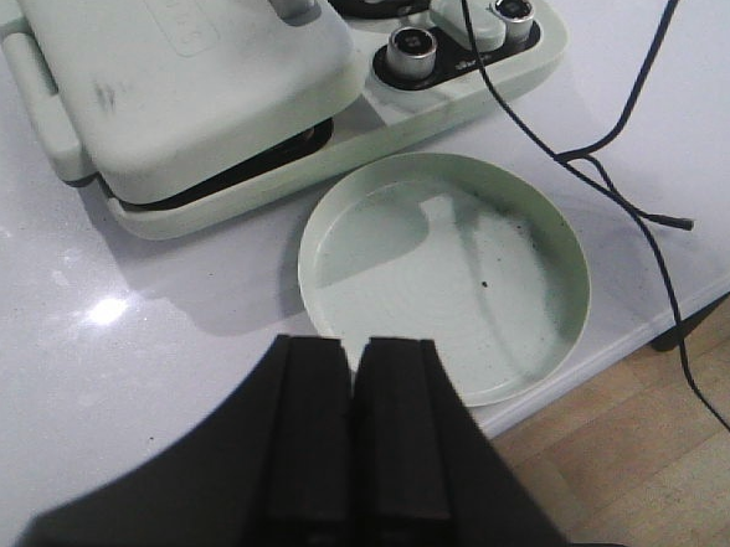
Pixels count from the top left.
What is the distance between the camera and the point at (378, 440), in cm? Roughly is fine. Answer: 8 cm
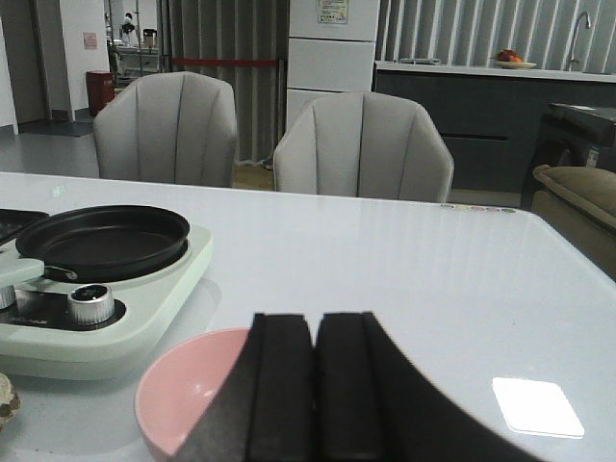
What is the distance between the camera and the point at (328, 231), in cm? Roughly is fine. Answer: 75 cm
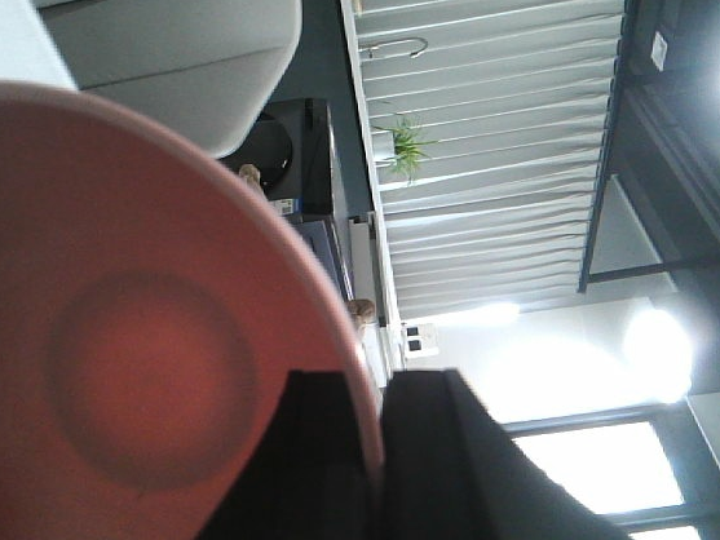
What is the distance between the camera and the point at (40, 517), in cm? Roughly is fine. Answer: 16 cm
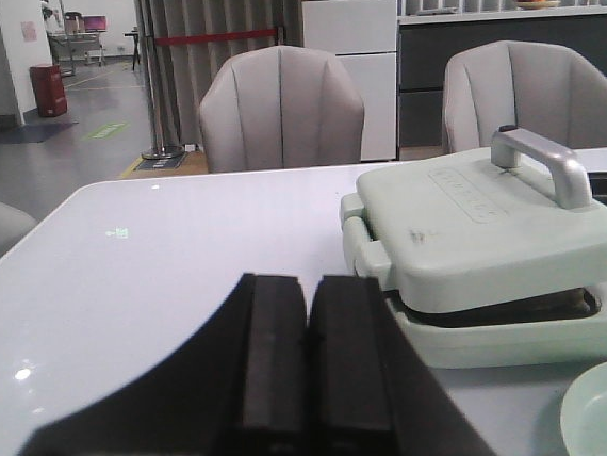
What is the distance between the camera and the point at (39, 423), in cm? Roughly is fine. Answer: 39 cm
